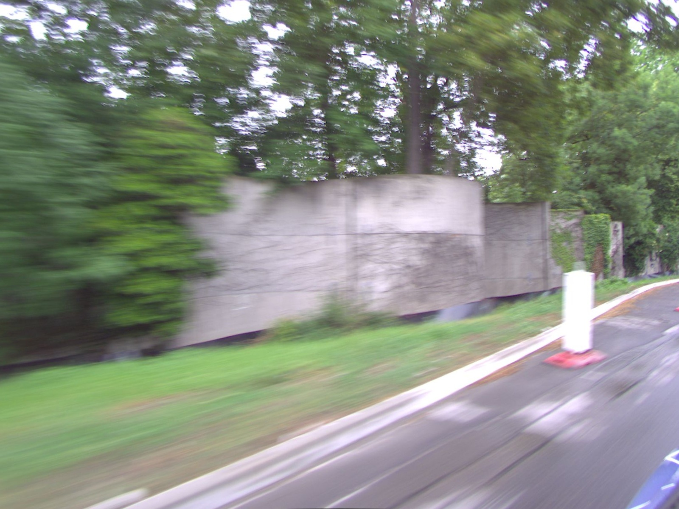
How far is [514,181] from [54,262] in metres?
26.5

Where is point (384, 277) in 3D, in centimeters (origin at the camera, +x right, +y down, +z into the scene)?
(118, 59, 1114)

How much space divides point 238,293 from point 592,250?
20995mm

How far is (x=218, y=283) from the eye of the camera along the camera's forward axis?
34.8 ft

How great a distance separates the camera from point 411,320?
10746 mm

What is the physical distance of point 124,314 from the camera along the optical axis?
7244mm

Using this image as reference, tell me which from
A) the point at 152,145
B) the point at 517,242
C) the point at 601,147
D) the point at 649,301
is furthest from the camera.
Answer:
the point at 601,147

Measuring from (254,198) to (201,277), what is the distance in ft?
11.4

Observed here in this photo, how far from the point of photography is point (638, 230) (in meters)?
27.5

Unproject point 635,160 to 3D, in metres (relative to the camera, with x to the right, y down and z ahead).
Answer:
(19.48, -5.96, 27.55)

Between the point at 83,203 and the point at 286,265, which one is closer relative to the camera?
the point at 83,203

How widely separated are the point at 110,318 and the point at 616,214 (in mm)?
30722

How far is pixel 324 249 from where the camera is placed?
1181cm

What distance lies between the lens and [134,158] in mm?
7746

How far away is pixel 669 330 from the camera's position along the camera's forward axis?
332 inches

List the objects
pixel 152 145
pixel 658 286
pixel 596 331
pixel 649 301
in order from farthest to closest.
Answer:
pixel 658 286 → pixel 649 301 → pixel 596 331 → pixel 152 145

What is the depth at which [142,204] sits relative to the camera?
24.8ft

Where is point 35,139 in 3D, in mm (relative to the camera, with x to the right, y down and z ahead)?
(-5045, -1843, 6988)

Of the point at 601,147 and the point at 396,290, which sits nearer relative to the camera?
the point at 396,290

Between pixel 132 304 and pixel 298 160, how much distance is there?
526cm

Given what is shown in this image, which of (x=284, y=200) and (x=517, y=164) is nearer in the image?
(x=284, y=200)

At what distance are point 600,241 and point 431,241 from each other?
57.5 feet

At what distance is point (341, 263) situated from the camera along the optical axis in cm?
1164
